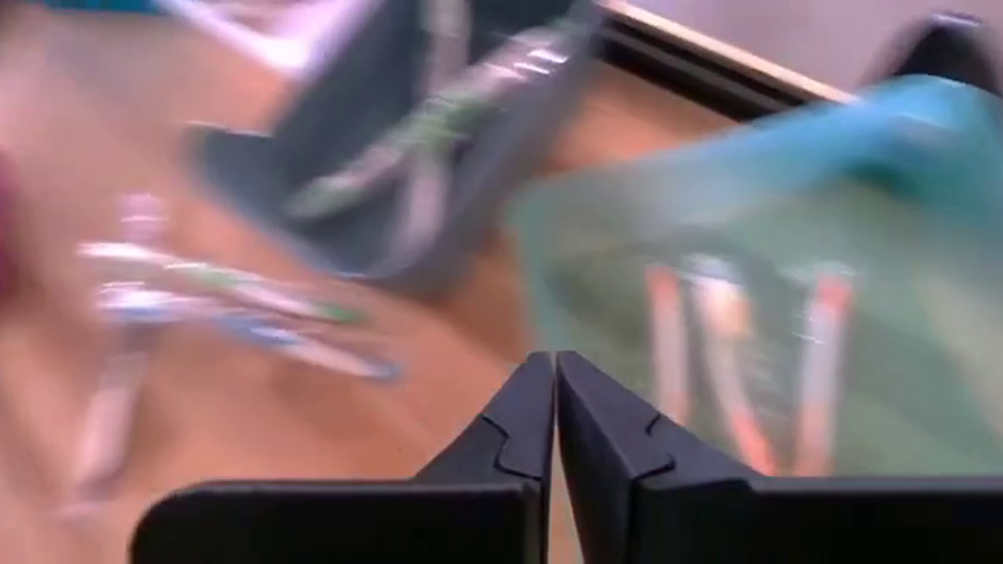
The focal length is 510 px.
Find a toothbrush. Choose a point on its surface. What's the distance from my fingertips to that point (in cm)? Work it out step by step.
Where the fingertips would meet: at (560, 367), depth ~ 10.9 cm
Toothbrush: at (831, 298), depth ~ 22.8 cm
Forward = object depth - fingertip depth = 22.8 - 10.9 = 11.9 cm
Right of the fingertips ~ 13.4 cm
Down from the fingertips ~ -1.1 cm
Total distance = sqrt(forward**2 + right**2 + down**2) = sqrt(11.9**2 + 13.4**2 + (-1.1)**2) = 18.0 cm
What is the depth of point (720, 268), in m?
0.247
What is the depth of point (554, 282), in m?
0.268
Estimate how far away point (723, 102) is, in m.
0.276
